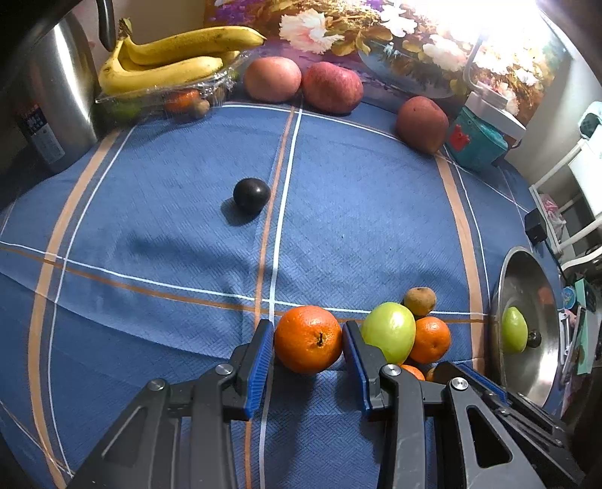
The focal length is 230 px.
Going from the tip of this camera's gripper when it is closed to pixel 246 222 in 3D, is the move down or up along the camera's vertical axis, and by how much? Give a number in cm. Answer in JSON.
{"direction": "up", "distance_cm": 6.8}

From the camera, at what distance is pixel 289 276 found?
16.4 cm

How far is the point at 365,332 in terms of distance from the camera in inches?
5.39

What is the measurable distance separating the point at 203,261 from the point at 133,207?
0.091 meters

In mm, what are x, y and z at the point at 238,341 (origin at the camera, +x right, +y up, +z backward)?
(-43, -50, -141)

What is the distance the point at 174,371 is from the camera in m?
0.124

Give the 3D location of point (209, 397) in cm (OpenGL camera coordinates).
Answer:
(-3.1, -4.3, -6.2)

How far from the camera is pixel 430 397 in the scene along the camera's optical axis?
0.065 m

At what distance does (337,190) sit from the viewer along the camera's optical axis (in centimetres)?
20.2

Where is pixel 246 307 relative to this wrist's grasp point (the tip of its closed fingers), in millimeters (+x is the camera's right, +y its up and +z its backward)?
(-39, 6, -19)

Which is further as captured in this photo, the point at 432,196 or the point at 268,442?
the point at 432,196

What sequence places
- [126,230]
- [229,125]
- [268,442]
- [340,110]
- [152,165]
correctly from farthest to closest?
[340,110] → [229,125] → [152,165] → [126,230] → [268,442]

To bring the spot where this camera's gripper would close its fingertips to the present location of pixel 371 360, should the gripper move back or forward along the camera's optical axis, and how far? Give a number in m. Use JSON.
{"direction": "back", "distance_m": 0.043}

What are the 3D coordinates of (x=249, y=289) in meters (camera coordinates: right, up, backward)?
(-0.038, -0.017, -0.155)

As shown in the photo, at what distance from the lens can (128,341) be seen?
12.2 cm

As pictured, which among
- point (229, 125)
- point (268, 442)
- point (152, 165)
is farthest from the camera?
point (229, 125)

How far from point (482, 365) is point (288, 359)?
205 mm

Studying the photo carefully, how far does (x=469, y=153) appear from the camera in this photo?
25.9 centimetres

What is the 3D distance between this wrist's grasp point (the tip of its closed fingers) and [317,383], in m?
0.047

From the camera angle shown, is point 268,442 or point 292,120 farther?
point 292,120

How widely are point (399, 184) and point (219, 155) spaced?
0.186 m

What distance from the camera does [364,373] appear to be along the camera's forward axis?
3.14 inches

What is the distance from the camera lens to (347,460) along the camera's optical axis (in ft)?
0.400

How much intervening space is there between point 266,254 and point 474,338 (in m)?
0.215

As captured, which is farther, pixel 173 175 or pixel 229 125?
pixel 229 125

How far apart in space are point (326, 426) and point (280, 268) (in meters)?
0.118

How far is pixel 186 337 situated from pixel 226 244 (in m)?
0.072
